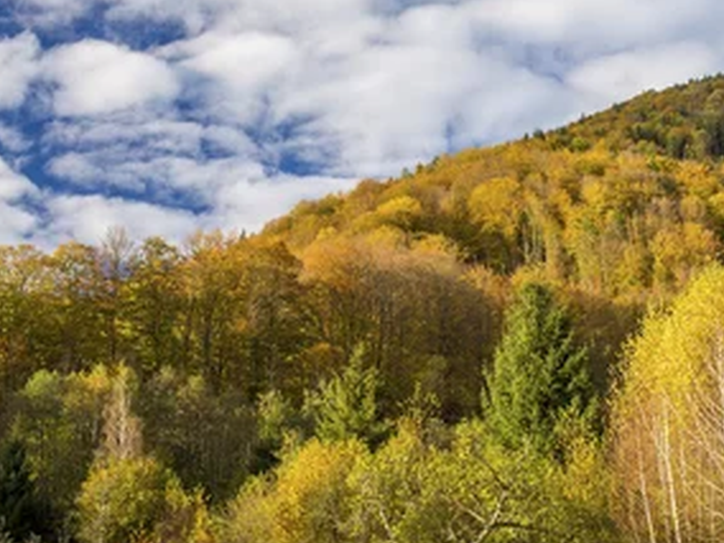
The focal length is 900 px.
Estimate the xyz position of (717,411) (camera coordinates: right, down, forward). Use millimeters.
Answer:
(11172, 4435, 27392)

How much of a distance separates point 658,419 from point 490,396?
13.5m

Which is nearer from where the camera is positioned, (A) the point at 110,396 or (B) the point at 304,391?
(A) the point at 110,396

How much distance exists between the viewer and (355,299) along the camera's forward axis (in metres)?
72.8

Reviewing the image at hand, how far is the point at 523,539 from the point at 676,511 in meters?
5.29

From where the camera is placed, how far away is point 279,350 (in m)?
68.4

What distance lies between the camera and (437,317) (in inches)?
2906

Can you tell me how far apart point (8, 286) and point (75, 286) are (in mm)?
4449

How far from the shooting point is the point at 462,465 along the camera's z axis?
100ft

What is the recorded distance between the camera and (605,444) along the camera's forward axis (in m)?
33.9

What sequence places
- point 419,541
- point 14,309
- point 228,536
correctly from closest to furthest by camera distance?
point 419,541 < point 228,536 < point 14,309

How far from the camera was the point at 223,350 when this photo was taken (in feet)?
226

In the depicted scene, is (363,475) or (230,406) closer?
(363,475)

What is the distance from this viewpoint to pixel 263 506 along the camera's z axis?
35.8m

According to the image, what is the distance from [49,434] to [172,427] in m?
6.32

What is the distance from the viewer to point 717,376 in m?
26.4

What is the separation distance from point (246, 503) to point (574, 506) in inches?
566

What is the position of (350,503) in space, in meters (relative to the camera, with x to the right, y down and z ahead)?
(-0.34, 8.43, 33.29)

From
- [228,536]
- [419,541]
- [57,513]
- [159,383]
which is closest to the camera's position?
[419,541]

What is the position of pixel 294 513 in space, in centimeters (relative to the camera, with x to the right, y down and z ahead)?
(-248, 927, 3533)

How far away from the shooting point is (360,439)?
4038cm

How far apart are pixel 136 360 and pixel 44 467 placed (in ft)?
64.5

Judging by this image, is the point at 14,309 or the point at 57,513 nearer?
the point at 57,513
